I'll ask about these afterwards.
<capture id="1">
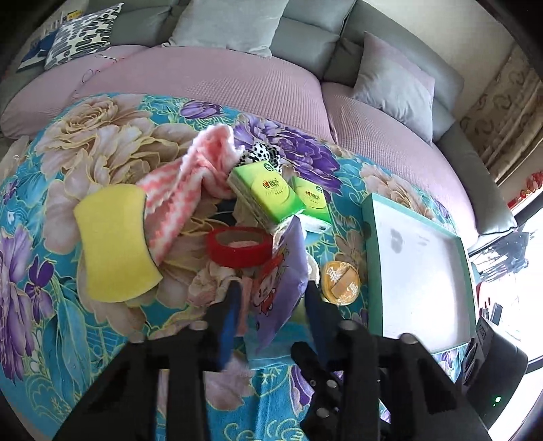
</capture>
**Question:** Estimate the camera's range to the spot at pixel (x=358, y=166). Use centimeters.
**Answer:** 34.5 cm

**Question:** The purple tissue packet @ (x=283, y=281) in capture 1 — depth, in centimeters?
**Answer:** 11.0 cm

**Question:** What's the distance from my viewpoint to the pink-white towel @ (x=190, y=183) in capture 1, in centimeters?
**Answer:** 18.8 cm

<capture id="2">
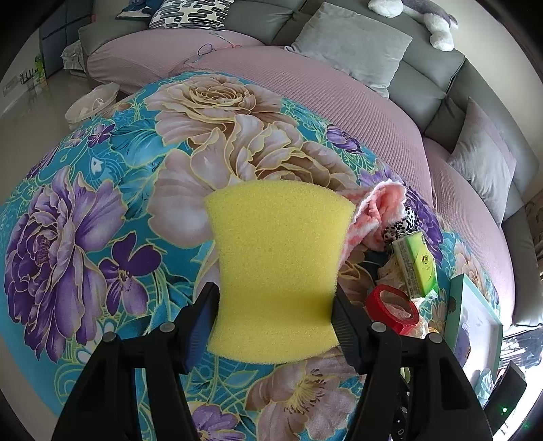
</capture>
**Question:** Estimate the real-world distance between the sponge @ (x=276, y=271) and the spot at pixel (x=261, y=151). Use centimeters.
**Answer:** 18.7 cm

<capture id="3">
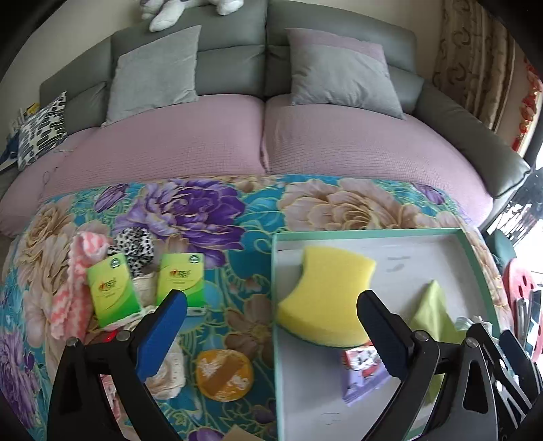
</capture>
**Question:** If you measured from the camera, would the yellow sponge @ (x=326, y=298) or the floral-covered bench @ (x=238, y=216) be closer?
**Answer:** the yellow sponge

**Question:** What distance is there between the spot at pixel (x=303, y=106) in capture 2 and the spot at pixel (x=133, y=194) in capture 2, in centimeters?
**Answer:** 33.5 cm

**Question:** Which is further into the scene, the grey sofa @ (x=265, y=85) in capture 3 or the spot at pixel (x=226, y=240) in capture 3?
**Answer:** the grey sofa @ (x=265, y=85) in capture 3

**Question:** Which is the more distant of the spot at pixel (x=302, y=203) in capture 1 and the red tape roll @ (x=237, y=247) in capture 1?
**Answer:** the spot at pixel (x=302, y=203) in capture 1

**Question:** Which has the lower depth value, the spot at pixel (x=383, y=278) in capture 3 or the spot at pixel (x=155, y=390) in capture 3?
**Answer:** the spot at pixel (x=155, y=390) in capture 3

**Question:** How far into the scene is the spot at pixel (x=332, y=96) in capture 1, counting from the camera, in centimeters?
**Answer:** 58.6 cm

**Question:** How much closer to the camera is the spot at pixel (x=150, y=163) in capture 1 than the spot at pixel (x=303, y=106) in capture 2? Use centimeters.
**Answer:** 12.4 cm

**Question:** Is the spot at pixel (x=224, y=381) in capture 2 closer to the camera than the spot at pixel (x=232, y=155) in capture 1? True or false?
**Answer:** true

